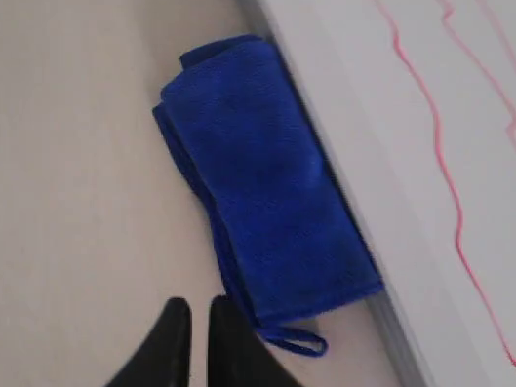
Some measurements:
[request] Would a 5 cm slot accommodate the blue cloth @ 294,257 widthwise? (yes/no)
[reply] No
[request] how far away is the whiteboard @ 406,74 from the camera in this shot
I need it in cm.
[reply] 28.7 cm, roughly.
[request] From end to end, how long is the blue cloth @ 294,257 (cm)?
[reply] Probably 15.4 cm.
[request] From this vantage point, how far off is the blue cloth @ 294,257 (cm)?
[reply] Roughly 23.3 cm from the viewpoint.
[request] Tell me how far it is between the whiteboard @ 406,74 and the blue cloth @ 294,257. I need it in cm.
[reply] Around 13.9 cm.
